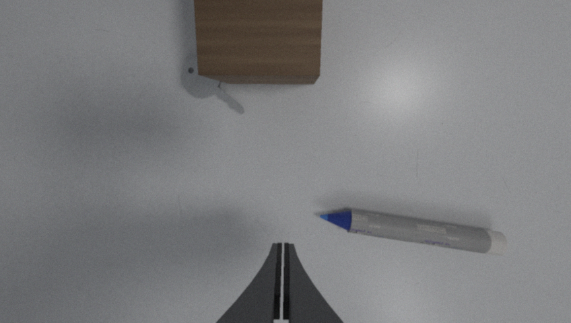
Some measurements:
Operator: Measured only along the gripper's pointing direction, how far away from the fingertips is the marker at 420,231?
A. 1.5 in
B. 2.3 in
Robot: B. 2.3 in
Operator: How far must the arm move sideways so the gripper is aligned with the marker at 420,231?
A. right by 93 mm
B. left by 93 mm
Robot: A. right by 93 mm
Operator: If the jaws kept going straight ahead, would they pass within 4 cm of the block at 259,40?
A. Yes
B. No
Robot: B. No
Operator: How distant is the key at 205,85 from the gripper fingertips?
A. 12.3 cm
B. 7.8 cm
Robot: A. 12.3 cm
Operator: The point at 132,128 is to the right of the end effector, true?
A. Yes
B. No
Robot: B. No
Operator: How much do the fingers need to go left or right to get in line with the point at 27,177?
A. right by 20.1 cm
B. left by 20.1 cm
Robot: B. left by 20.1 cm
